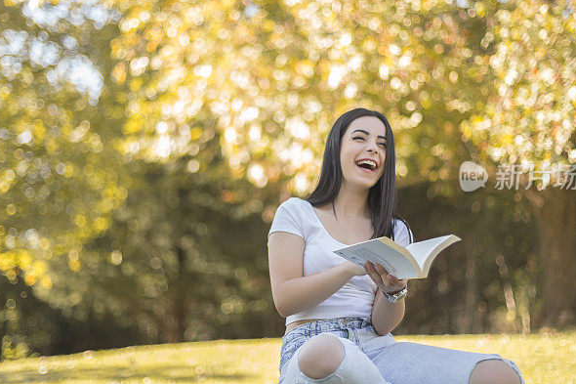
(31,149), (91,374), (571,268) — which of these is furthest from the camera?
(31,149)

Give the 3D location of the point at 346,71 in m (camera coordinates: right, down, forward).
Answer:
(0.65, -1.35, 9.47)

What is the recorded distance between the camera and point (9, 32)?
1495 cm

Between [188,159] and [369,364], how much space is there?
1536 centimetres

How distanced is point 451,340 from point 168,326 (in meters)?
13.0

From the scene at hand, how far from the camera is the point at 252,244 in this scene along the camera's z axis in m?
19.7

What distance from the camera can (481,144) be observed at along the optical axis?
10093 millimetres

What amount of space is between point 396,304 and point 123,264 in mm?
16943

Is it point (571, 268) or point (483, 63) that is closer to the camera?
point (483, 63)

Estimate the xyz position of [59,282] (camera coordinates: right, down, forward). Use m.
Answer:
(-5.21, 2.06, 19.26)

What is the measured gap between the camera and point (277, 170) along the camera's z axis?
11.0 meters

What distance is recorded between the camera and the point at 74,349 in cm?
2137

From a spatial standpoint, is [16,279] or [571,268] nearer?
[571,268]

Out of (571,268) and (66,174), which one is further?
(66,174)

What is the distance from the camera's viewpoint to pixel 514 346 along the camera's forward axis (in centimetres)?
916

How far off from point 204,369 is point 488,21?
505 centimetres

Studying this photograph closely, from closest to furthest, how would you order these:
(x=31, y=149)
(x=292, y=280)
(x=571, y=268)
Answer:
(x=292, y=280) → (x=571, y=268) → (x=31, y=149)

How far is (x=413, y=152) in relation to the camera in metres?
10.6

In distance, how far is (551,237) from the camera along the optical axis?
1212 cm

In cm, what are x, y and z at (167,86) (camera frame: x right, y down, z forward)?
(-154, -135, 1078)

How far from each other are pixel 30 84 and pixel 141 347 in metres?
5.56

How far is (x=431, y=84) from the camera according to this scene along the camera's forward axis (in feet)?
31.9

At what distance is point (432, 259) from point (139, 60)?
7.68 metres
